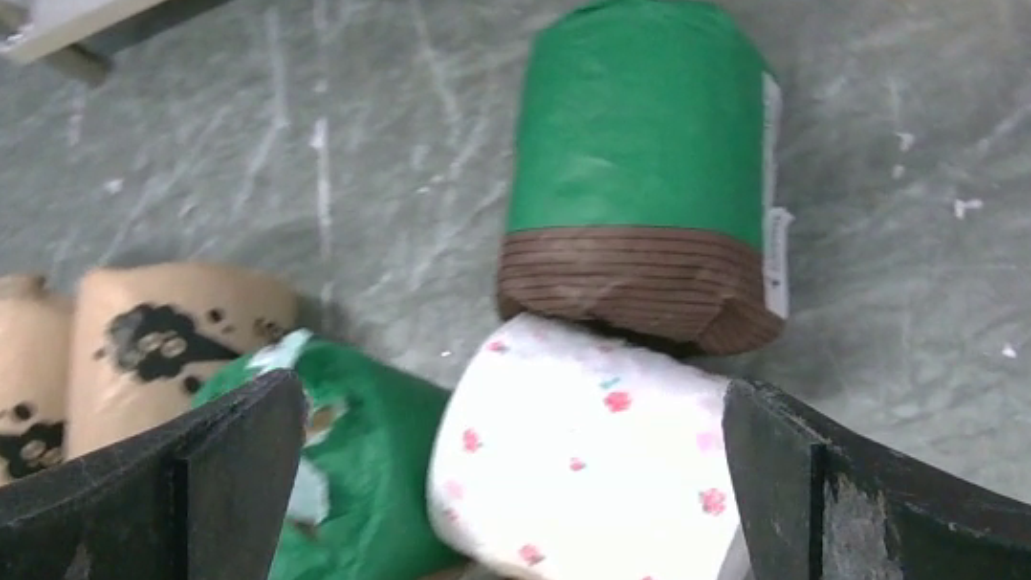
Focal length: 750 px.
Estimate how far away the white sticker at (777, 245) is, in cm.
32.2
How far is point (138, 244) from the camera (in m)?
0.52
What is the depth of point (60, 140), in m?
0.57
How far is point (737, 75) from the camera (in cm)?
30.2
